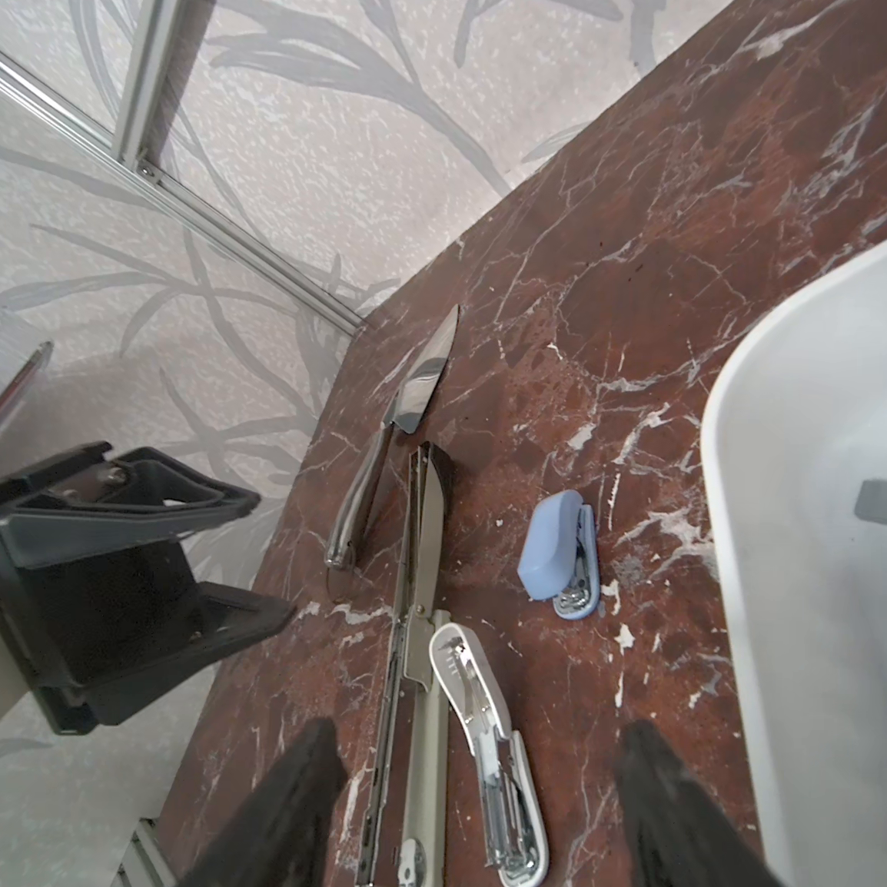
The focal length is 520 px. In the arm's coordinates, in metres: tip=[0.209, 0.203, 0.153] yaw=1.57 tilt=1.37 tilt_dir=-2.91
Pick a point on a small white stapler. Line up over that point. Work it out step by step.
Small white stapler: pixel (491, 746)
Where the gripper would land: (813, 848)
Gap right in the picture ≈ -0.123 m
Gap up in the picture ≈ 0.054 m
Picture right, in the arm's axes = (cos(yaw), sin(yaw)) = (cos(1.57), sin(1.57)) = (0.001, 1.000)
Picture up, in the arm's axes = (-sin(yaw), cos(yaw)) = (-1.000, 0.001)
Move = gap right × picture right + gap up × picture up = -0.123 × (0.001, 1.000) + 0.054 × (-1.000, 0.001) = (-0.054, -0.123) m
Target = tip + move = (0.209, 0.203) + (-0.054, -0.123) = (0.155, 0.080) m
Length of the move = √((-0.054)² + (-0.123)²) = 0.134 m
Lined up before the move (within 0.02 m)? 0.134 ≥ 0.02, so no
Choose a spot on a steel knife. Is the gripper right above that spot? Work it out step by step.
Steel knife: pixel (419, 390)
Where the gripper would land: (813, 848)
Gap right in the picture ≈ -0.204 m
Gap up in the picture ≈ 0.383 m
Picture right, in the arm's axes = (cos(yaw), sin(yaw)) = (cos(1.57), sin(1.57)) = (0.001, 1.000)
Picture up, in the arm's axes = (-sin(yaw), cos(yaw)) = (-1.000, 0.001)
Move = gap right × picture right + gap up × picture up = -0.204 × (0.001, 1.000) + 0.383 × (-1.000, 0.001) = (-0.383, -0.204) m
Target = tip + move = (0.209, 0.203) + (-0.383, -0.204) = (-0.174, -0.001) m
Length of the move = √((-0.383)² + (-0.204)²) = 0.434 m
Lined up (within 0.02 m)? 0.434 ≥ 0.02, so no
